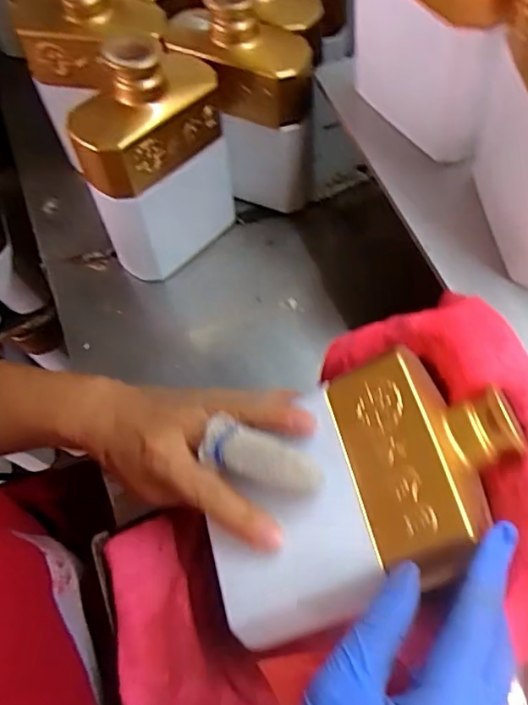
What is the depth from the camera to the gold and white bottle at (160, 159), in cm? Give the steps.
Edges: (128, 36), (164, 280)
Actual size across the line of sight ≈ 19.7 cm
Size in pixels = √((164 - 128)² + (280 - 36)²) = 247 px
Focal length ≈ 560 px
Distance from the camera = focal length × actual size / size in pixels = 560 × 19.7 / 247 = 44.7 cm
